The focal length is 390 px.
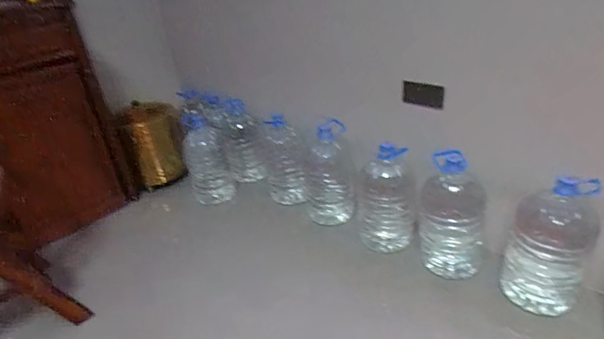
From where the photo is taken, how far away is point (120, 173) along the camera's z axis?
2243 mm

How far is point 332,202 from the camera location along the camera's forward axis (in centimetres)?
186.9

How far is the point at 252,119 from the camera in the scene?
7.230 feet

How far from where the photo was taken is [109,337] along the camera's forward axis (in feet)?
5.437

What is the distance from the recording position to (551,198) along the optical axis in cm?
117.5

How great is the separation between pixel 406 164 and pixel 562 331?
75.6 cm

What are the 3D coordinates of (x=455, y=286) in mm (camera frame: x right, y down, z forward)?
(604, 463, 1537)

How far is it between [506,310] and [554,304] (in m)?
0.155

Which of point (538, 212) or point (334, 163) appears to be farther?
point (334, 163)

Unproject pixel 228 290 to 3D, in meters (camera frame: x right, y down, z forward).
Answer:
(-0.391, 0.644, 2.080)

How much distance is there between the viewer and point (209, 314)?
2028 millimetres

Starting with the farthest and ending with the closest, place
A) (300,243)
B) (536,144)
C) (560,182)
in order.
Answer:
(300,243) > (536,144) > (560,182)

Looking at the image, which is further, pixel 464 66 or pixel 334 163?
pixel 334 163

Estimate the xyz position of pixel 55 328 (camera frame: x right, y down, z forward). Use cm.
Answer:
(-99.6, 64.2, 157.7)

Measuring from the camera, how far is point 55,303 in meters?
1.476

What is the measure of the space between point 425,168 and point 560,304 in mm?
635

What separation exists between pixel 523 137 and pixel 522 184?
0.172 metres

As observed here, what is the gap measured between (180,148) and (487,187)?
159.4 centimetres

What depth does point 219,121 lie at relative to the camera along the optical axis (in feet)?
8.007

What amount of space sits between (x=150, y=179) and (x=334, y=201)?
1.224m

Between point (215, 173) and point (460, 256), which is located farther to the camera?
point (215, 173)

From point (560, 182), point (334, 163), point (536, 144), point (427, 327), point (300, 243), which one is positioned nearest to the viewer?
point (560, 182)

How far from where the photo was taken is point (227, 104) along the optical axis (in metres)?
2.224
